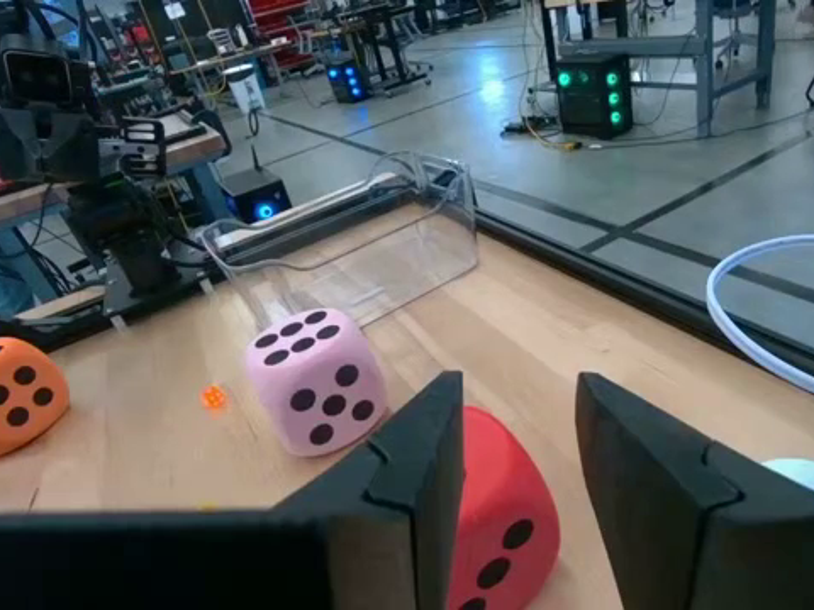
- end effector lateral offset to the pink die located at <312, 370>: Left: 0.117 m
- the red die located at <507, 519> separation from fingertips: 0.151 m
- TCP to the pink die located at <312, 370> along tool axis: 0.229 m
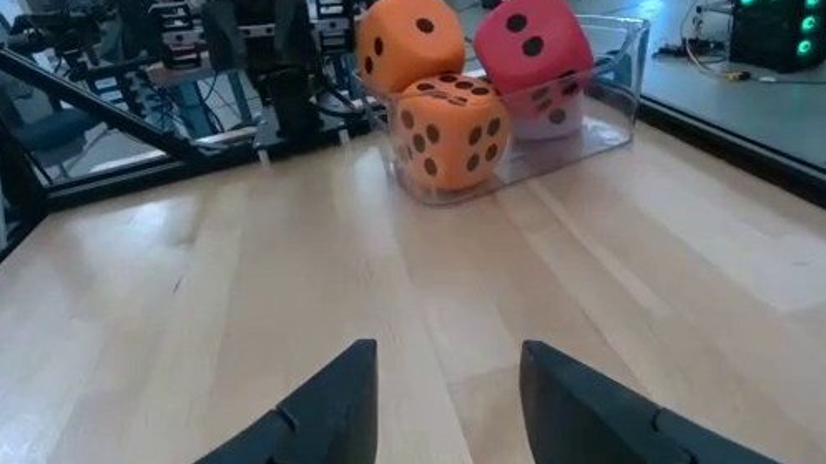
- end effector lateral offset to the dice located at <413, 42>: Left: 0.004 m
- TCP to the dice located at <413, 42> along tool axis: 0.423 m
